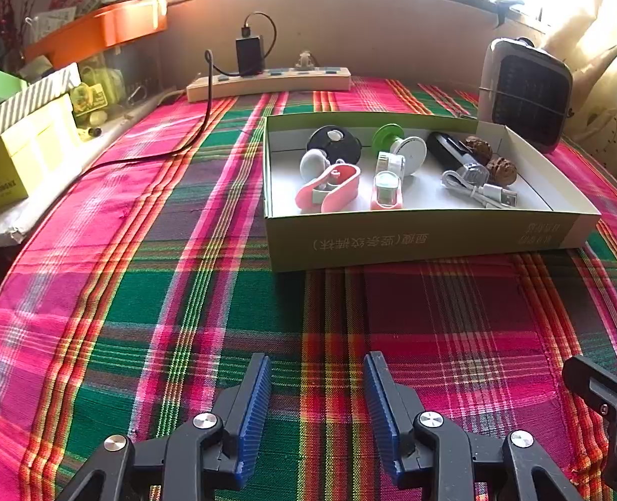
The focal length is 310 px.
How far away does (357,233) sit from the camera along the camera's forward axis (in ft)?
0.476

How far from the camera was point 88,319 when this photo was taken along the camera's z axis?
0.143 metres

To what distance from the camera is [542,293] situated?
0.483 ft

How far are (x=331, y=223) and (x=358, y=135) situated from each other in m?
0.147

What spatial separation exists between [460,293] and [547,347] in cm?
6.0

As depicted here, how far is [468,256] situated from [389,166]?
7.6 centimetres

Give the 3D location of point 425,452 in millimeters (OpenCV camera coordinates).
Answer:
(30, 51, 63)

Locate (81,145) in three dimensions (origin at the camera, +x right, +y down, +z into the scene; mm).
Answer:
(-349, -173, 363)

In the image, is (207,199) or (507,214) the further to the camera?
(207,199)

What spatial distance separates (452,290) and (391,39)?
21.97 inches

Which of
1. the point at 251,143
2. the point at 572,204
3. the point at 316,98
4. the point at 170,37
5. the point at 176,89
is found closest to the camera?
the point at 572,204

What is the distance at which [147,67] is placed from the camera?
1.560 feet

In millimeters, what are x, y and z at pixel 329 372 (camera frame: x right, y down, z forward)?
(9, 51, 122)

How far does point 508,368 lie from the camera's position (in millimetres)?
117

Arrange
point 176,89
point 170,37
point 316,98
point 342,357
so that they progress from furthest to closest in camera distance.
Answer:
point 176,89, point 170,37, point 316,98, point 342,357

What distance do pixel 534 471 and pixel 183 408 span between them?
5.02 inches

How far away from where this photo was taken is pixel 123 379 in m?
0.118

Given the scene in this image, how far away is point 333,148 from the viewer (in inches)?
8.79

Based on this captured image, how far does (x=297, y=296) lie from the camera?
0.152m

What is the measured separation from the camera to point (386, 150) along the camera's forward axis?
0.228m

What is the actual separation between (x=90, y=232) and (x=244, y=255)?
0.450 ft

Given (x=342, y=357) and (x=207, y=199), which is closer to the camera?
(x=342, y=357)

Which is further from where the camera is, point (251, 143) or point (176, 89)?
point (176, 89)
